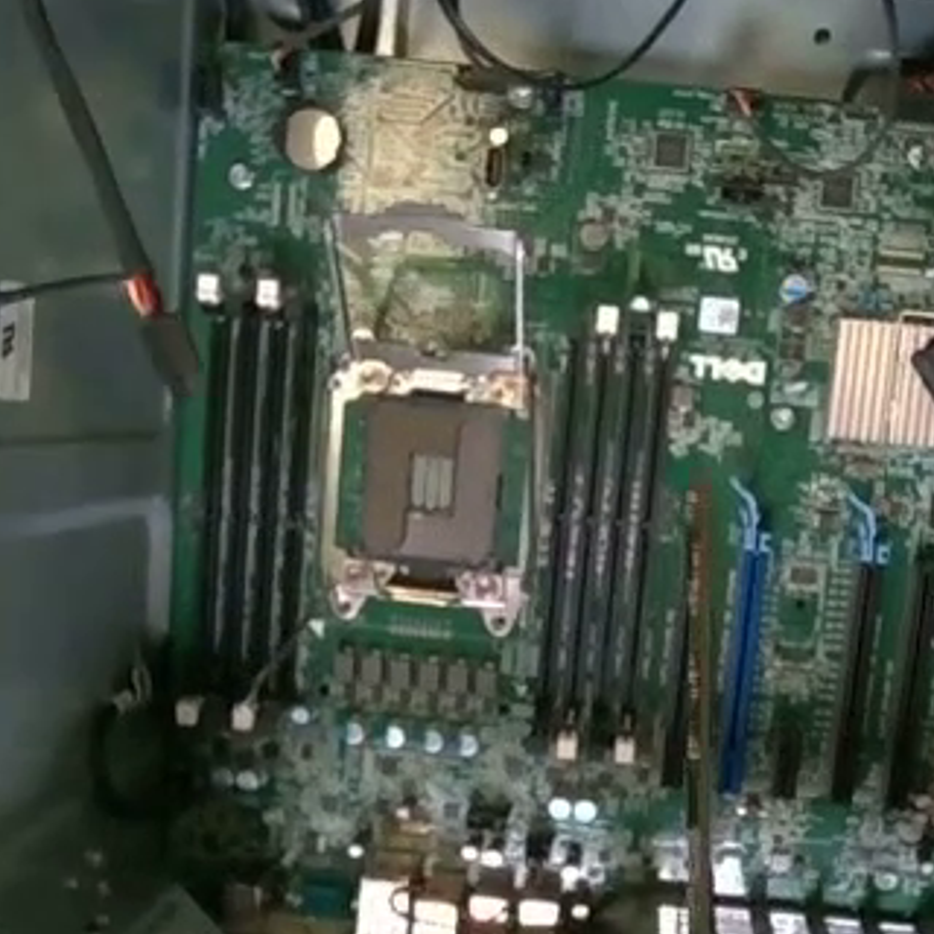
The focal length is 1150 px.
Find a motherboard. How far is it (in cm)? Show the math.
Pixel: (582, 509)
Endpoints: (593, 894), (667, 86)
Apparent size = sqrt((667 - 593)^2 + (894 - 86)^2) = 811 px
True size ≈ 29.0 cm
Depth = focal length * true size / apparent size = 1150 * 29.0 / 811 = 41.1 cm
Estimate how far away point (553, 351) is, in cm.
40.5
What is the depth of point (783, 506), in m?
0.412
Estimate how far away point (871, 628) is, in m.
0.411
